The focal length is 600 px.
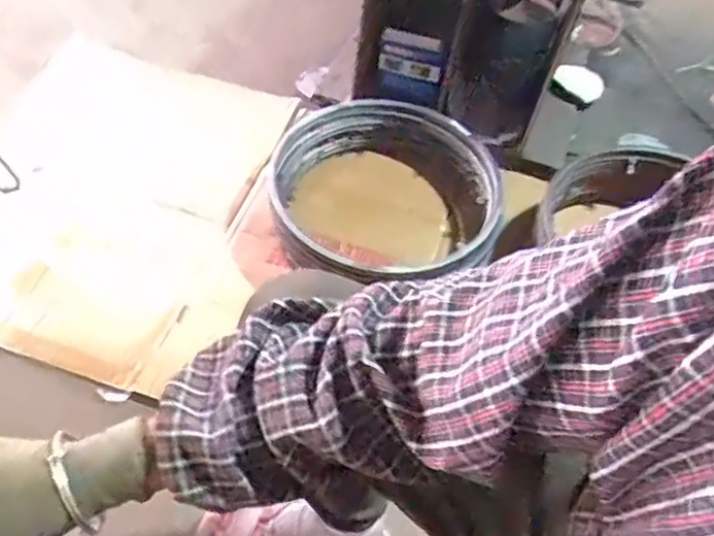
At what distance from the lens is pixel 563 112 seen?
1.329 m

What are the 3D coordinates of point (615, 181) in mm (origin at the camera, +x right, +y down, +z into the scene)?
(488, -162, 1139)

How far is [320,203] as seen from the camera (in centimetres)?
135.0

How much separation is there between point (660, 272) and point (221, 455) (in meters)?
0.259

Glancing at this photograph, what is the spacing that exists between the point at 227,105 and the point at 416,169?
46.1cm

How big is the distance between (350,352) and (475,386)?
90 millimetres

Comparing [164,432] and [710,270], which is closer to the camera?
[710,270]

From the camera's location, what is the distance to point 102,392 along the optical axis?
92.0 centimetres

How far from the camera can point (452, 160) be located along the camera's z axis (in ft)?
3.945

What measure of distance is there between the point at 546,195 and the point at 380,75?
1.579ft

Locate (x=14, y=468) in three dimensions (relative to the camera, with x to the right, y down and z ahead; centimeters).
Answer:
(-20.4, 11.9, 35.9)

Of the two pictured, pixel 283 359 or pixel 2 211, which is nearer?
pixel 283 359

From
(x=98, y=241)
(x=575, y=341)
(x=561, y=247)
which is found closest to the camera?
(x=575, y=341)

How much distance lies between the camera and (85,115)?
1.261m

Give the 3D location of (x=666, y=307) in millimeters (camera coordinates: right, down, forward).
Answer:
(108, 14, 210)

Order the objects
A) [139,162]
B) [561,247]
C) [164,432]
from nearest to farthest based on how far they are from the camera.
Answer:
[561,247], [164,432], [139,162]

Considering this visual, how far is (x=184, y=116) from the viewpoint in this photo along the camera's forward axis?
135.2 cm

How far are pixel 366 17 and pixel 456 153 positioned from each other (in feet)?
1.147

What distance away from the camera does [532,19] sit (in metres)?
1.465

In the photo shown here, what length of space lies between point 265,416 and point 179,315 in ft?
2.235

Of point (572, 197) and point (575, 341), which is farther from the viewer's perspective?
point (572, 197)

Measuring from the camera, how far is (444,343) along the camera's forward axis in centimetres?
33.3

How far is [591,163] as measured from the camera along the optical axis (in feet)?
3.509
